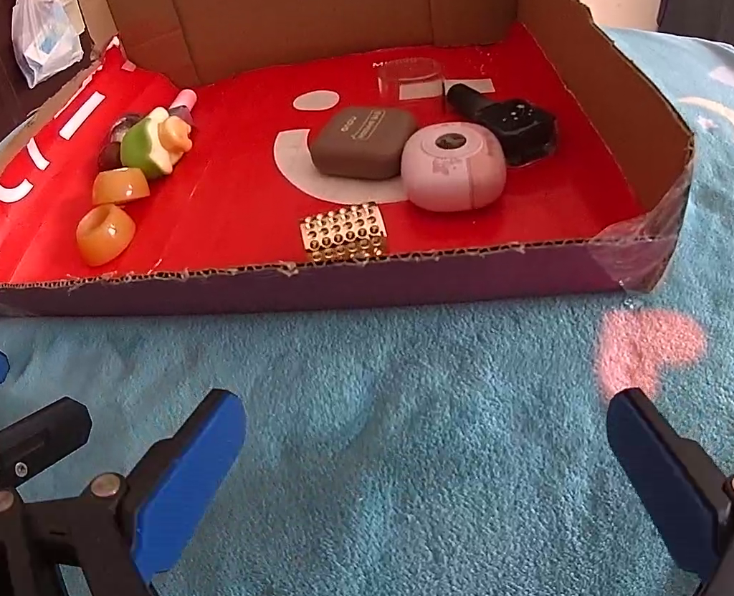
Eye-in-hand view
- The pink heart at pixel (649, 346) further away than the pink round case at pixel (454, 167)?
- no
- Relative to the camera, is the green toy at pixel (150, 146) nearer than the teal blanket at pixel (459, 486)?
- no
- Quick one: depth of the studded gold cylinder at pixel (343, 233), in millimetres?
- 158 mm
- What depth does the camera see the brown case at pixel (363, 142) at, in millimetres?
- 200 mm
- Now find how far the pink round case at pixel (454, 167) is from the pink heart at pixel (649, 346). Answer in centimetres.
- 10.3 cm
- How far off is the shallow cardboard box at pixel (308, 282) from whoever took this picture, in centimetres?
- 13.8 cm
